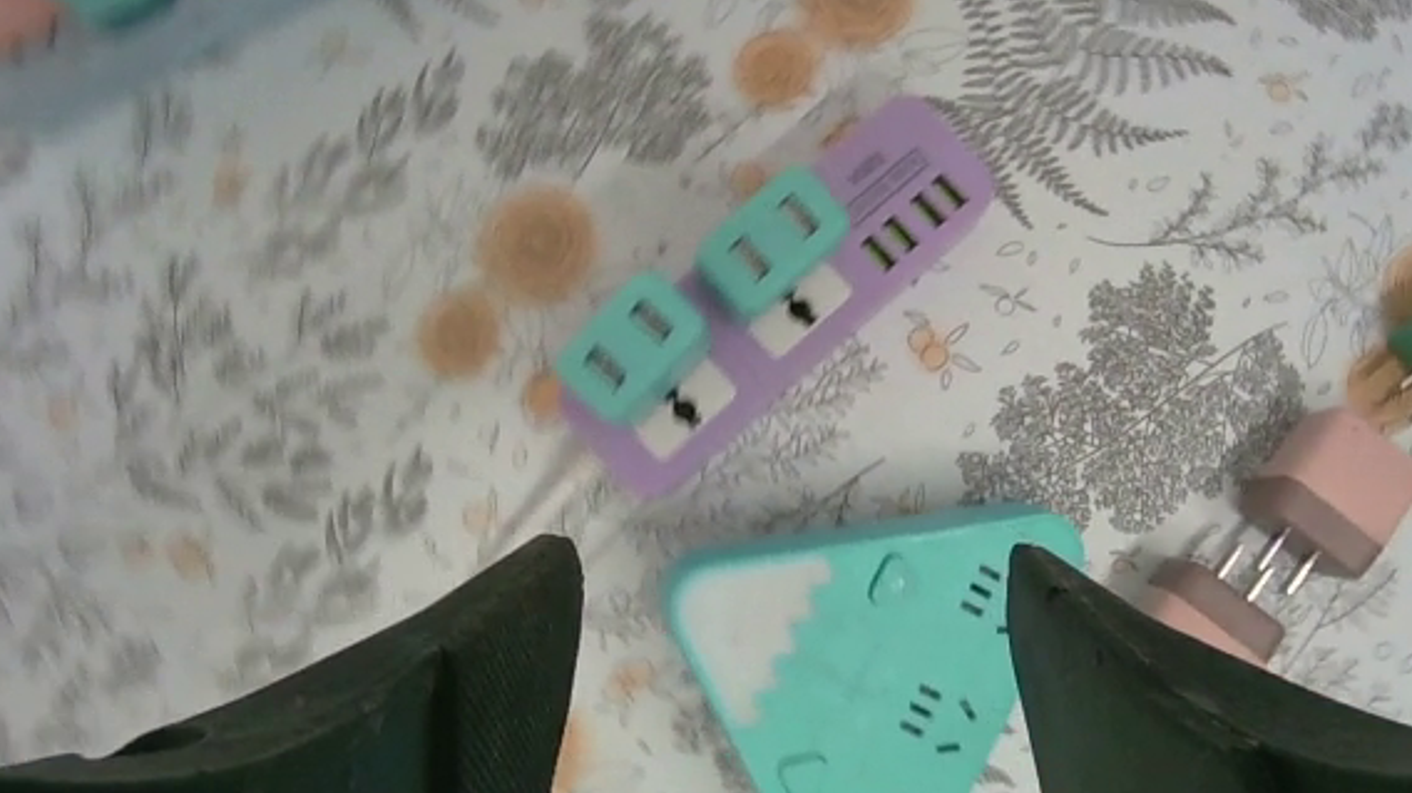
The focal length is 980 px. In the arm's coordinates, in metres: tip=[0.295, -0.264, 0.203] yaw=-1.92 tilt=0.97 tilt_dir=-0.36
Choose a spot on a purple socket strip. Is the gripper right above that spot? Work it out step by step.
Purple socket strip: at (903, 175)
Spot straight below the gripper: (784, 549)
Error right in the image ≈ 0.039 m
Error up in the image ≈ 0.122 m
Image right, in the arm's axes = (cos(yaw), sin(yaw)) = (cos(-1.92), sin(-1.92)) = (-0.342, -0.940)
Image up, in the arm's axes = (-sin(yaw), cos(yaw)) = (0.940, -0.342)
Move = error right × image right + error up × image up = 0.039 × (-0.342, -0.940) + 0.122 × (0.940, -0.342) = (0.101, -0.078) m
Goal = tip + move = (0.295, -0.264) + (0.101, -0.078) = (0.396, -0.342) m
Distance to move = √(0.101² + (-0.078)²) = 0.128 m
Lined up (within 0.02 m)? 0.128 ≥ 0.02, so no
